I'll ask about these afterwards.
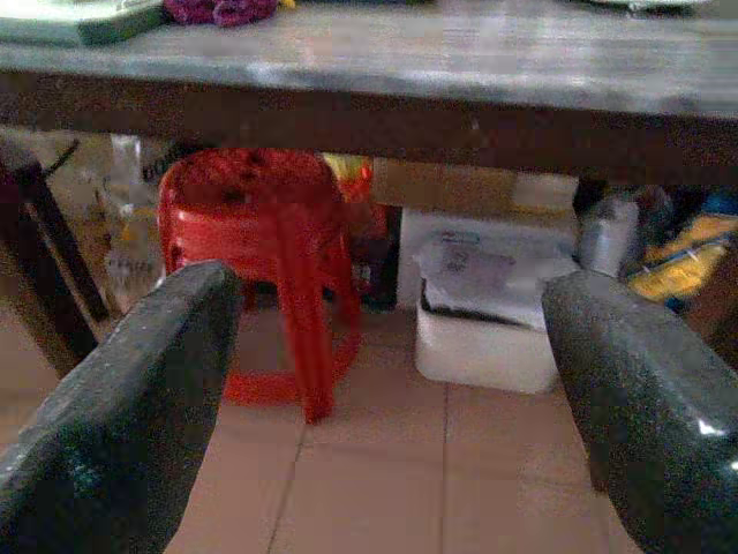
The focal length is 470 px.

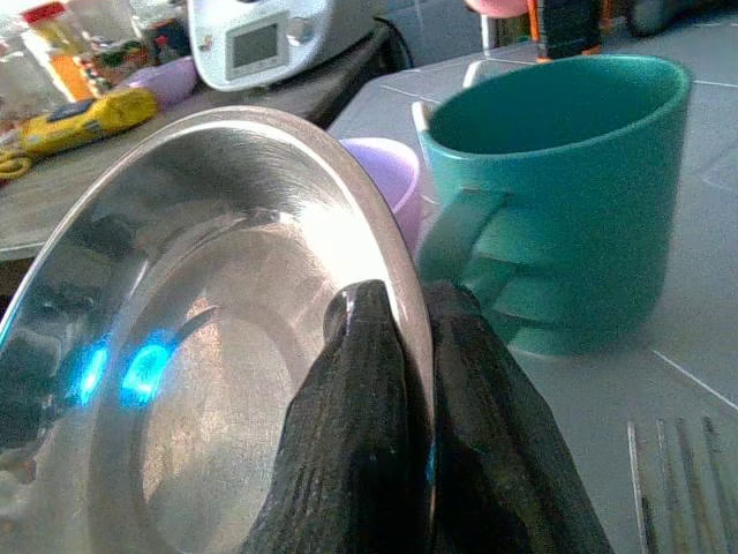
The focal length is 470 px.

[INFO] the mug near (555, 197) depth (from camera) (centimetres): 12.4
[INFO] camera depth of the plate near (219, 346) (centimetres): 15.0
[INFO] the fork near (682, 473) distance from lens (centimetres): 13.3
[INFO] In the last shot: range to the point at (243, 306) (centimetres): 14.9
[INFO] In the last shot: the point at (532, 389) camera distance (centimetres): 6.6
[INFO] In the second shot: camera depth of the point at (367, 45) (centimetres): 75.1
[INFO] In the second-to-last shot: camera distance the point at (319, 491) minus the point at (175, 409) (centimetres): 76.1
